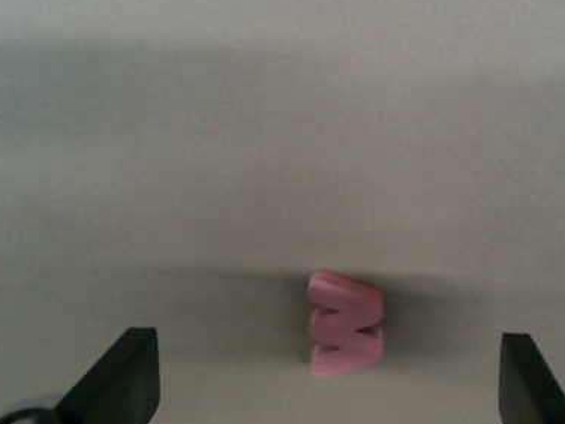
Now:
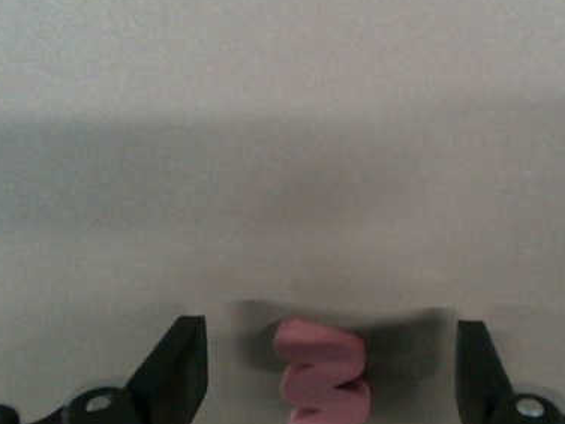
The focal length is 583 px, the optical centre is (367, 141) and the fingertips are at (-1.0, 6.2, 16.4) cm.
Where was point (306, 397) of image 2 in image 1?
[329, 337]
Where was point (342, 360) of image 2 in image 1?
[364, 309]
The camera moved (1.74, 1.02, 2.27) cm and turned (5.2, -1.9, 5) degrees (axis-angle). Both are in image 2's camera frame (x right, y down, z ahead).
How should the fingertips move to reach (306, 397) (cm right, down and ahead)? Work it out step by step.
Match in image 1: (329, 337)
Lens distortion: small
Corrected for the turn = (329, 337) rotated by (-5.2, 1.9, -5) degrees = (368, 399)
Parallax in x = 368 - 306 = 62 px
Pixels from centre = 368 - 367 = 1 px
Depth = (focal length * move right - pixels from centre * move ahead) / parallax = (583 * 1.74 - 1 * 2.27) / 62 = (1014.42 - 2.27) / 62 = 1012.15 / 62 = 16.3 cm
Right of the camera = (x - centre x) * depth / focal length = (306 - 367) * 16.3 / 583 = -1.7 cm
Down from the camera = (y - centre y) * depth / focal length = (397 - 141) * 16.3 / 583 = 7.2 cm
From the fingertips = (right, down, depth) - fingertips = (-1.7, 7.2, 16.3) - (-1.0, 6.2, 16.4) = (-0.7, 1.0, -0.1) cm
Would closing now pinch that exact spot? yes
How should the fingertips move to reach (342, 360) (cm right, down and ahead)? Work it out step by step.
Match in image 1: (364, 309)
Lens distortion: small
Corrected for the turn = (364, 309) rotated by (-5.2, 1.9, -5) degrees = (401, 367)
Parallax in x = 401 - 342 = 59 px
Pixels from centre = 401 - 367 = 34 px
Depth = (focal length * move right - pixels from centre * move ahead) / parallax = (583 * 1.74 - 34 * 2.27) / 59 = (1014.42 - 77.18) / 59 = 937.24 / 59 = 15.9 cm
Right of the camera = (x - centre x) * depth / focal length = (342 - 367) * 15.9 / 583 = -0.7 cm
Down from the camera = (y - centre y) * depth / focal length = (360 - 141) * 15.9 / 583 = 6.0 cm
From the fingertips = (right, down, depth) - fingertips = (-0.7, 6.0, 15.9) - (-1.0, 6.2, 16.4) = (0.3, -0.2, -0.5) cm
Would closing now pinch that exact spot? yes
